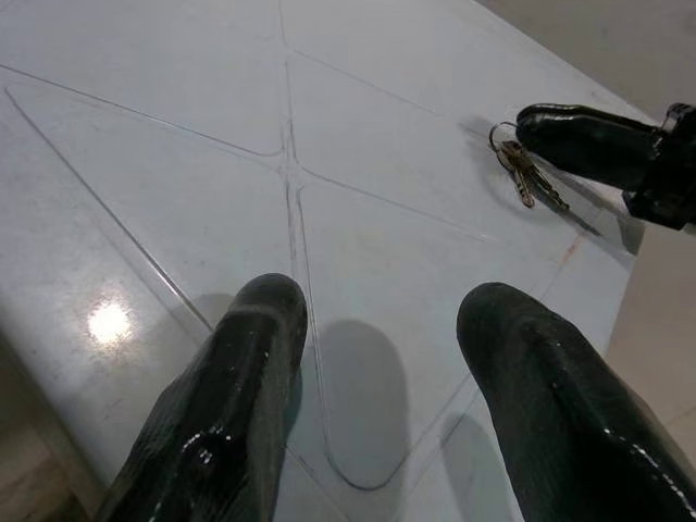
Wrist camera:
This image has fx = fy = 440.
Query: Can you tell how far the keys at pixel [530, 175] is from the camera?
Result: 25.8 cm.
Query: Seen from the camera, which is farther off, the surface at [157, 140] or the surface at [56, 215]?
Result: The surface at [157, 140].
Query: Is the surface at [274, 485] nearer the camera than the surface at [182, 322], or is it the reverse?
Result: The surface at [274, 485].
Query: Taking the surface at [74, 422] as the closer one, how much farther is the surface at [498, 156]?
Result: 17.5 cm.
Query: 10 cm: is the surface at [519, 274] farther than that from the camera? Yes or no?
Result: Yes.
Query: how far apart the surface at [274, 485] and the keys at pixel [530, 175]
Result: 23.2 cm.
